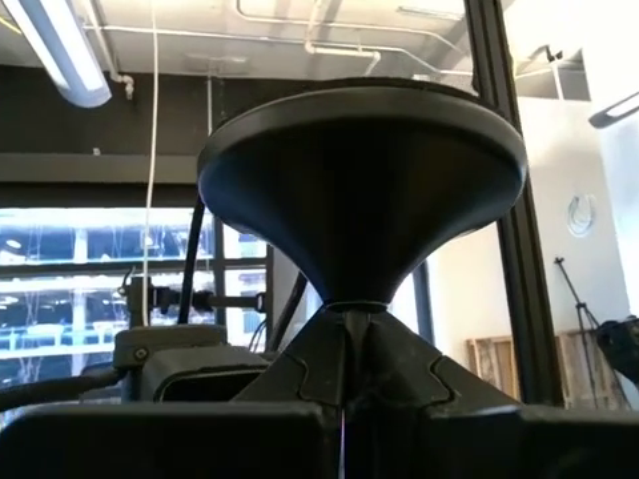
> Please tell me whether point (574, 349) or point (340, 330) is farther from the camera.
point (574, 349)
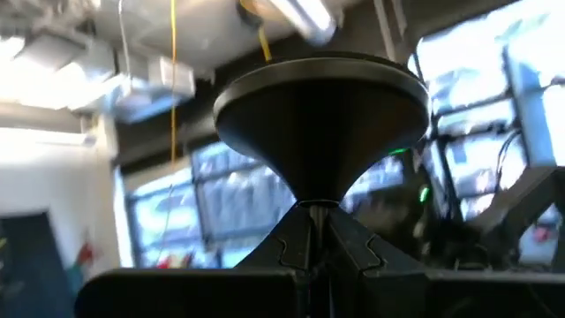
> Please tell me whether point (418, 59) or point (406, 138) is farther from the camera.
point (418, 59)
